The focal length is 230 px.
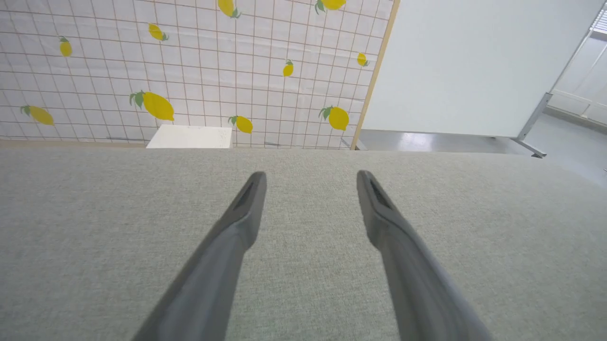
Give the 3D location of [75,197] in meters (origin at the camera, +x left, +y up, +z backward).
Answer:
(0.193, -0.032, -0.190)

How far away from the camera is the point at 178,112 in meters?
0.717

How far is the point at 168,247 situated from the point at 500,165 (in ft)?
1.577

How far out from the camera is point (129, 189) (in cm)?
20.9

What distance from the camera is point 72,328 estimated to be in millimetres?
114

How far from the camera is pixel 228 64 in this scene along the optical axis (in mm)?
666

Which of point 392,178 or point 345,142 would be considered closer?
point 392,178

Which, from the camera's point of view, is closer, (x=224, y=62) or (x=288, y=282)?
(x=288, y=282)

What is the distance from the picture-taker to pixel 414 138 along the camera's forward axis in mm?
1230

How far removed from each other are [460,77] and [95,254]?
4.268 ft

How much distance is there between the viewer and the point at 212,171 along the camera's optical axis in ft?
0.818

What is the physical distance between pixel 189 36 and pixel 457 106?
1.172 metres

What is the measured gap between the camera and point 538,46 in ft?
3.289

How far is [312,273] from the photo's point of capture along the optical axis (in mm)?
163

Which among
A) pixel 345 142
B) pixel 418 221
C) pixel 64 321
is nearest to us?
pixel 64 321

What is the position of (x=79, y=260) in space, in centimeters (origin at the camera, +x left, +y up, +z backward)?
(14.7, -6.6, -14.6)

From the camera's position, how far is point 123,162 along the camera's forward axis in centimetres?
24.7

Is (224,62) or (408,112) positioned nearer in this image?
(224,62)

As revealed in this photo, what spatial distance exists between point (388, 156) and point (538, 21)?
121.9cm

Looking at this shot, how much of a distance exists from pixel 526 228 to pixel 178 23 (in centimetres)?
78.7

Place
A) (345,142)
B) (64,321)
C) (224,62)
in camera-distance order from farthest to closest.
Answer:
(345,142), (224,62), (64,321)

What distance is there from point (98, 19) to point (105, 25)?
0.062 ft

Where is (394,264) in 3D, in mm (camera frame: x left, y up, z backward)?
(-27, -31, -68)
